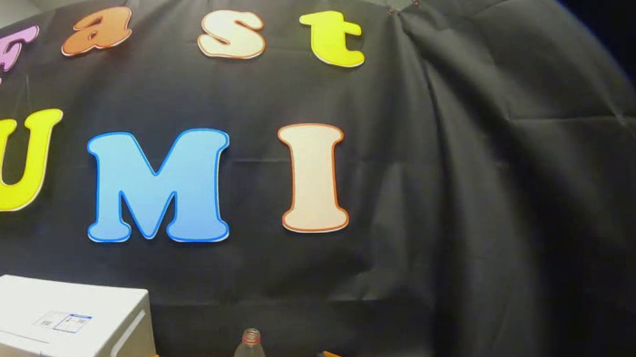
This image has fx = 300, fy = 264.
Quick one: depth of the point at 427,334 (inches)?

~25.1 in

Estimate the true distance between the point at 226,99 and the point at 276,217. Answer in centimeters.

~35.4 cm

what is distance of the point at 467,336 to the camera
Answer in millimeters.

~527 mm

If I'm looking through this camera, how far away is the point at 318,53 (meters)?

~0.776 m

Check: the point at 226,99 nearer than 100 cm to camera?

yep

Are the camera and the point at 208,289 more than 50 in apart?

nope

